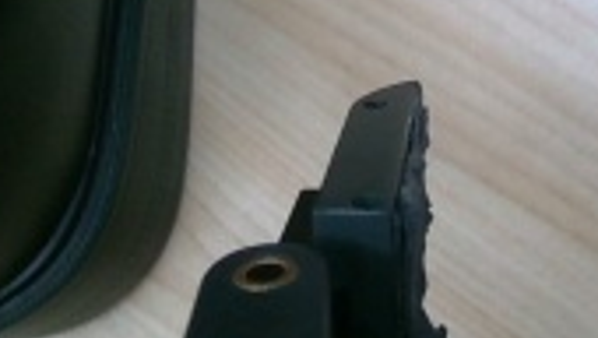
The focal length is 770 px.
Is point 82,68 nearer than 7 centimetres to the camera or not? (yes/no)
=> no
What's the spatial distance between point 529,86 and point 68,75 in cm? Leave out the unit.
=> 9.7
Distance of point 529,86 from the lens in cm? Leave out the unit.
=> 17.3
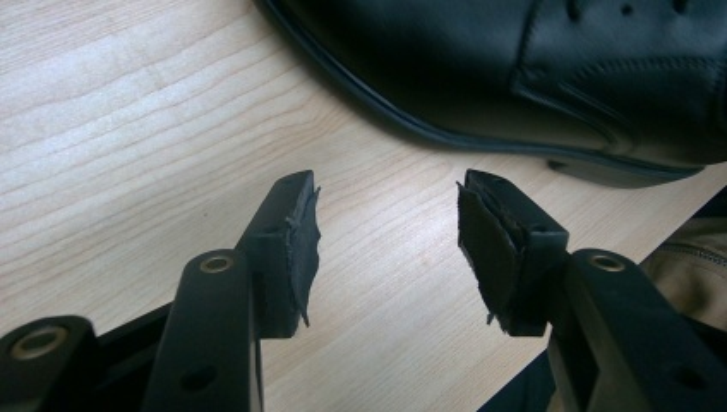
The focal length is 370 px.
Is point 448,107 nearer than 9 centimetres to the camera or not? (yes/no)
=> no
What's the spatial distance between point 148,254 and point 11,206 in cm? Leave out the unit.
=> 5.5
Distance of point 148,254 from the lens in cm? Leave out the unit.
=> 16.7
